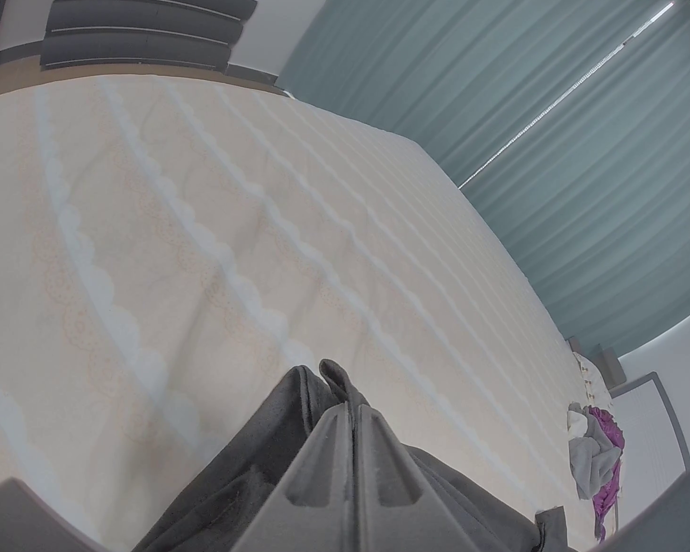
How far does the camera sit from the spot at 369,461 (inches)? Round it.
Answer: 2 inches
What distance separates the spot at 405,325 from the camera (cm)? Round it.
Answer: 25 centimetres
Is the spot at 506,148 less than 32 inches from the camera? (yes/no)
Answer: No
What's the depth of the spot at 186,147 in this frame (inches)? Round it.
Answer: 8 inches
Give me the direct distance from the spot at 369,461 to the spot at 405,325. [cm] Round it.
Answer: 20 centimetres
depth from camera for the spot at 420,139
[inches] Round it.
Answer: 52 inches
